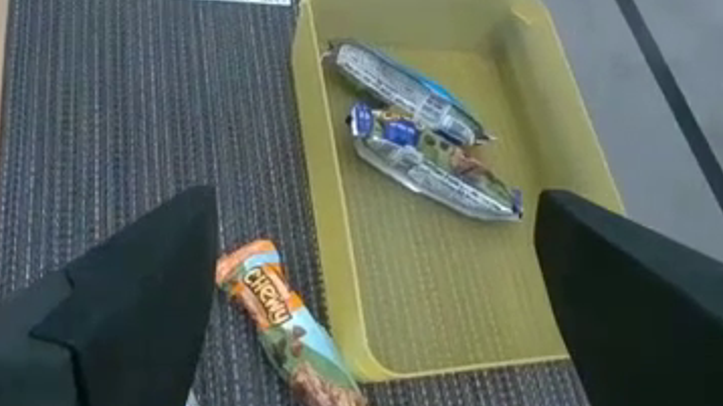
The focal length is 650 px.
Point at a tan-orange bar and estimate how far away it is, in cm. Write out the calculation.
Pixel: (301, 350)
Edges: (282, 375), (333, 344)
Span in pixels = √((333 - 282)² + (375 - 344)²) = 60 px
Real span ≈ 3.2 cm
Depth = focal length · real span / span in pixels = 650 · 3.2 / 60 = 34.7 cm
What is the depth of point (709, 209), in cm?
166.0
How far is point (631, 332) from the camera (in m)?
0.08
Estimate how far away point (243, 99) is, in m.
0.44
